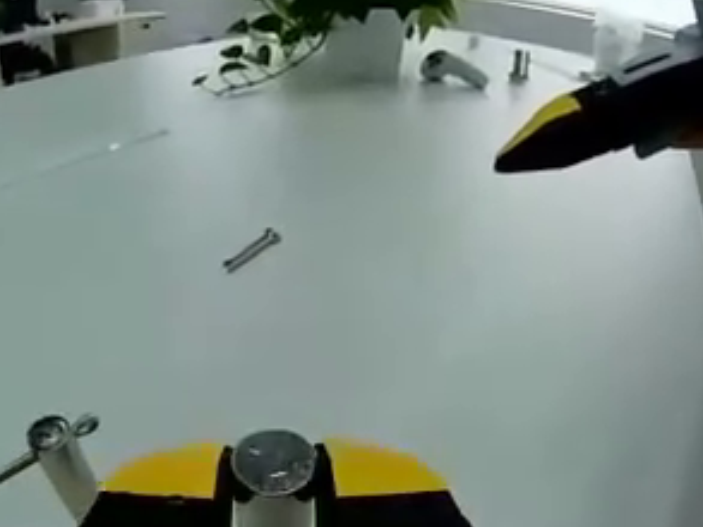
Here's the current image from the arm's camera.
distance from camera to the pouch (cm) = Not in frame
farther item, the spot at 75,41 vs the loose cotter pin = spot at 75,41
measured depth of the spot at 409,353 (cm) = 25.5
